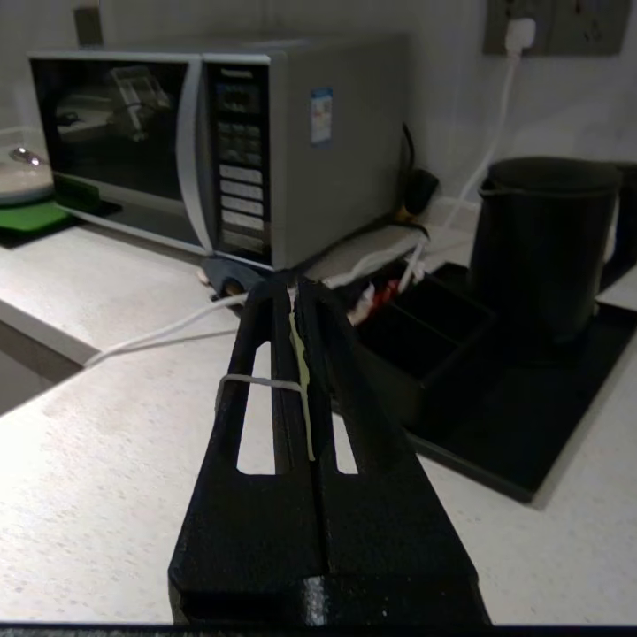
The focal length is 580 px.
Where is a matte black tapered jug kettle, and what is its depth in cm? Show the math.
Pixel: (541, 272)
Edge pixels: (543, 347), (570, 159)
Apparent size = √((570 − 543)² + (347 − 159)²) = 190 px
True size ≈ 18.6 cm
Depth = focal length × true size ÷ apparent size = 580 × 18.6 ÷ 190 = 56.8 cm
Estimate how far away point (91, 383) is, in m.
0.598
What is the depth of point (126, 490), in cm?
46.7
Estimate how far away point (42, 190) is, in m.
1.074
